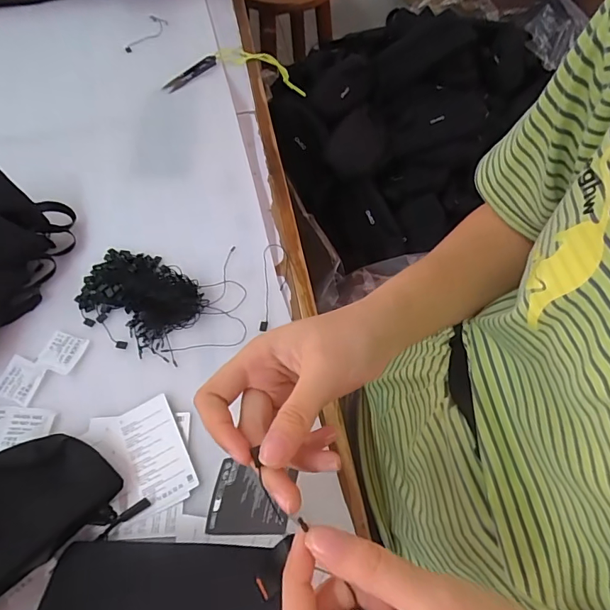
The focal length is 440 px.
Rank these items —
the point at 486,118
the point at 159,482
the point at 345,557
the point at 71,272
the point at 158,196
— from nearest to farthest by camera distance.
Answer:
the point at 345,557 → the point at 159,482 → the point at 71,272 → the point at 158,196 → the point at 486,118

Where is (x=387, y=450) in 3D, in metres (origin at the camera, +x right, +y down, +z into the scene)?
(0.078, 0.138, 0.421)

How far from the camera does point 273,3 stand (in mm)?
1056

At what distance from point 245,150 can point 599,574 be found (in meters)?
0.54

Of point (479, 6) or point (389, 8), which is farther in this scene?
point (389, 8)

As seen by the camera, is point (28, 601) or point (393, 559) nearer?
point (393, 559)

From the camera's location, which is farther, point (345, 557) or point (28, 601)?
point (28, 601)

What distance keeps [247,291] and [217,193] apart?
0.503 ft

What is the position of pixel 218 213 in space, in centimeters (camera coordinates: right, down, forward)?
(-10.5, -11.1, 53.2)

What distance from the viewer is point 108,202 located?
0.52 metres

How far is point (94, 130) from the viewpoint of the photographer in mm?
570

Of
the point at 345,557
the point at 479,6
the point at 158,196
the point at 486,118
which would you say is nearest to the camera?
the point at 345,557

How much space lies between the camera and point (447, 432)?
1.117ft

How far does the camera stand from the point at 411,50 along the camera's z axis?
801 millimetres

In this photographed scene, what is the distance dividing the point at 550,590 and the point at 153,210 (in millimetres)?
497

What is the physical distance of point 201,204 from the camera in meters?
0.53

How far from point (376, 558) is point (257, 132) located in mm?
540

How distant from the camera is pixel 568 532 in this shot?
0.830 feet

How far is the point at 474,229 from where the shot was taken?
0.35m

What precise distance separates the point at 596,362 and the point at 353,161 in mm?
663

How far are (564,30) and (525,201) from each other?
88.0 cm

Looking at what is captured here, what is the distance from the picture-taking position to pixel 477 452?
0.31m

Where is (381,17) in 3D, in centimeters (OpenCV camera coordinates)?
(39.1, -146.3, 221.8)
